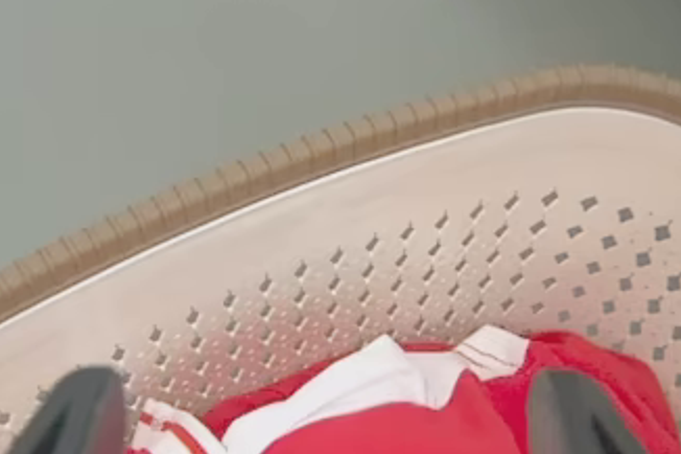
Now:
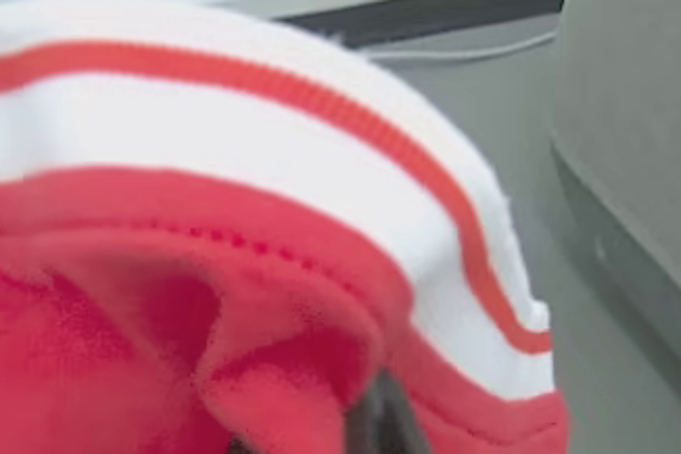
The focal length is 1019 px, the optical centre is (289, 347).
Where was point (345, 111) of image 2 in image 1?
moved
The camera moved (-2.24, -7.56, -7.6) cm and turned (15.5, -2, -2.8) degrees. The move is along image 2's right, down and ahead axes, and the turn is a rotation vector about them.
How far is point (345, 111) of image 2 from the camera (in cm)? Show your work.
Same point in image 1: it moved, so can't triangulate
Depth by eye ≈ 8.3 cm
